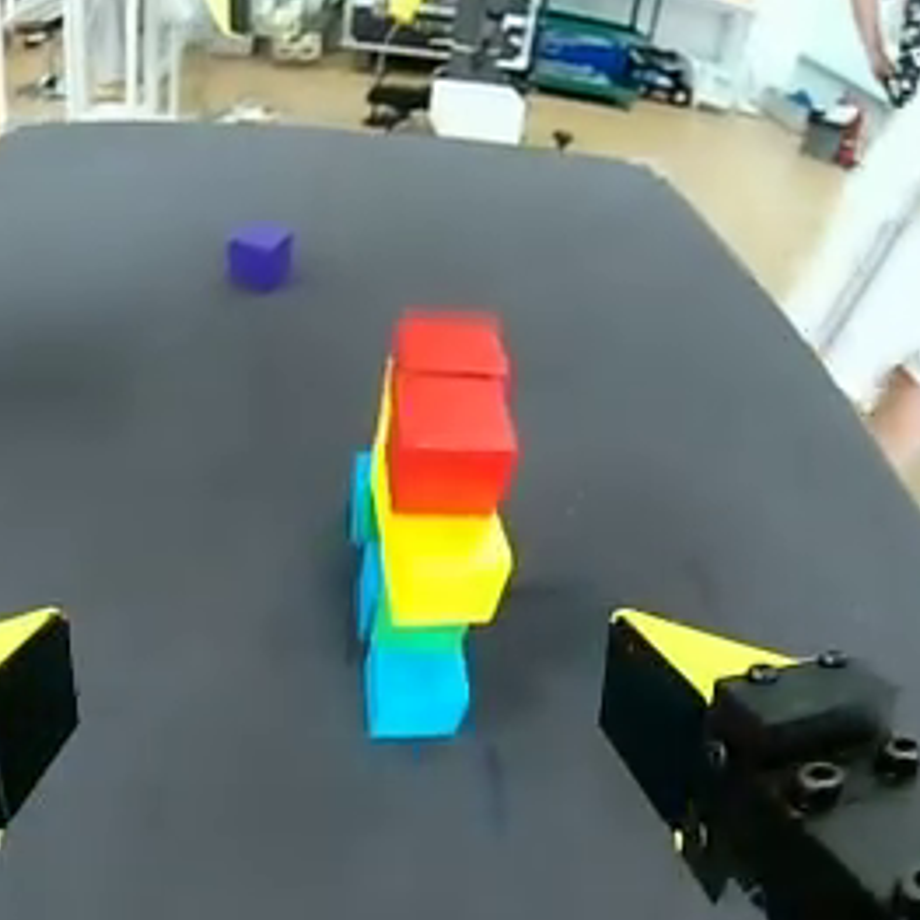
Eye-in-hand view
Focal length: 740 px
Question: If this image were split down the middle into two tiles, which tile would lack the purple cube at (x=260, y=250), right or left?
Options: right | left
Answer: right

Question: If the image is covered over from the top downward, is the purple cube at (x=260, y=250) hidden before the red cube at (x=456, y=449)?
Options: no | yes
Answer: yes

Question: If you rotated the image a half turn, which side of the purple cube at (x=260, y=250) would the red cube at (x=456, y=449) be on, left or right?
Options: right | left
Answer: left

Question: If someone denied that the purple cube at (x=260, y=250) is nearer the camera than the red cube at (x=456, y=449), would they be wrong or right?
Options: wrong | right
Answer: right

